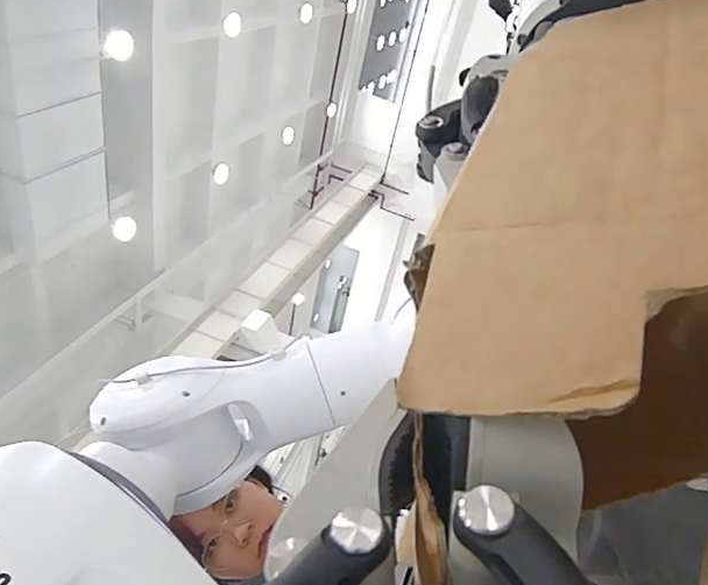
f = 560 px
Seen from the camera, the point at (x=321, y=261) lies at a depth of 672cm.
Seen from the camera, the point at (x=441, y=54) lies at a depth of 639cm.
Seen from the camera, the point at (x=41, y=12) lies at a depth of 440cm.
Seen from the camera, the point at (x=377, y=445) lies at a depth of 10cm.
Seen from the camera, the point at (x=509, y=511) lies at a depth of 8cm.
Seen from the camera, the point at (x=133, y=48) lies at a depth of 496cm.
